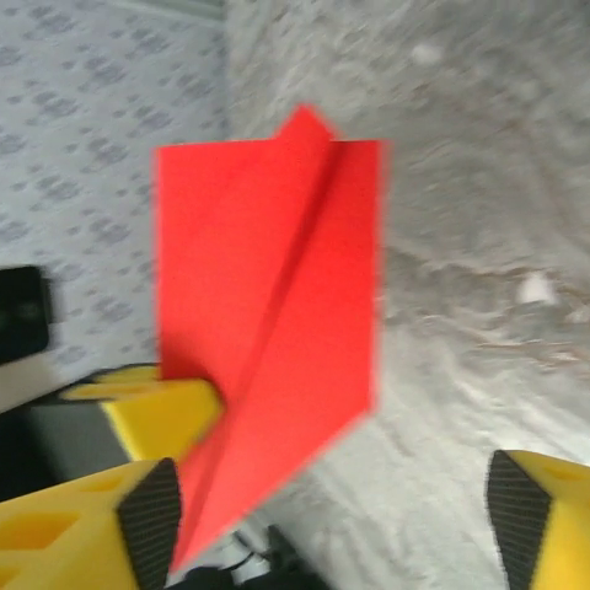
Prompt: How much left-right adjustment before the fingers are lined up with the layered red paper at pixel (269, 224)? Reply in plain English.
Response: To be in line with the layered red paper at pixel (269, 224), the fingertips should slide 2.2 cm to the left.

Prompt: Still short of the layered red paper at pixel (269, 224) after the jaws advance 25 cm straight ahead?
Response: no

Prompt: Camera frame question: should the TCP go up or down to point at the layered red paper at pixel (269, 224)? Reply in plain English.
Response: In this camera frame, the fingers aim at the layered red paper at pixel (269, 224) once they move up.

